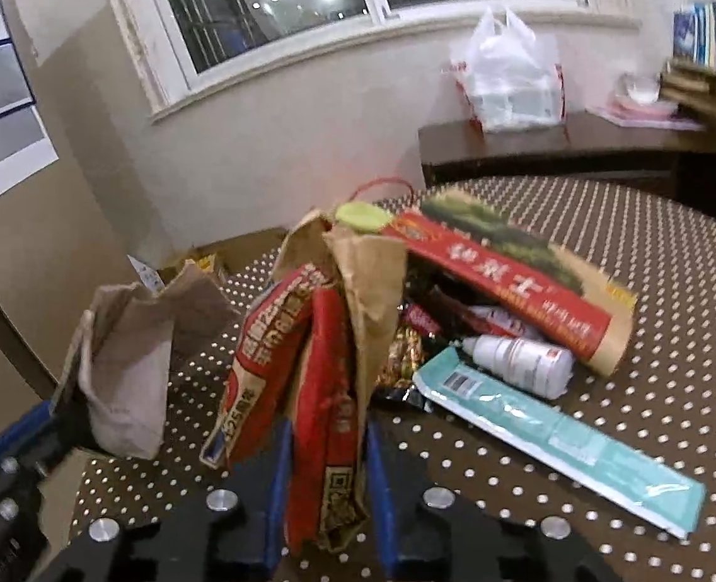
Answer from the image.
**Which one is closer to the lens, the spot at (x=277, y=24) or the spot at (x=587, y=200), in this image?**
spot at (x=587, y=200)

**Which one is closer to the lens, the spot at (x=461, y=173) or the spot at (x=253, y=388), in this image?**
spot at (x=253, y=388)

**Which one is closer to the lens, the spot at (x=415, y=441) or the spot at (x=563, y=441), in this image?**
spot at (x=563, y=441)

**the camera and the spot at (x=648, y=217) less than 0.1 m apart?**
no

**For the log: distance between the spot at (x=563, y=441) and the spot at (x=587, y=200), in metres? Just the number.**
0.280

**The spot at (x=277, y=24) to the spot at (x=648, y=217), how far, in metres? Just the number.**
1.190

